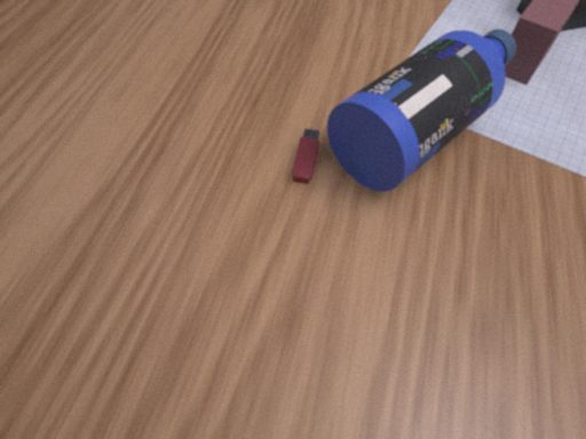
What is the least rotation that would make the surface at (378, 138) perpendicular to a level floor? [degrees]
0
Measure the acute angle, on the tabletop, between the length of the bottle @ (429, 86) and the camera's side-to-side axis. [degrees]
43
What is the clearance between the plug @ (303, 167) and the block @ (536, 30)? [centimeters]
18.2
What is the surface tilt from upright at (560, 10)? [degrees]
90
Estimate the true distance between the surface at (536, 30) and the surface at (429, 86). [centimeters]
14.5
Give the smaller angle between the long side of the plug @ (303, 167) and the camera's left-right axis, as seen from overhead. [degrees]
79
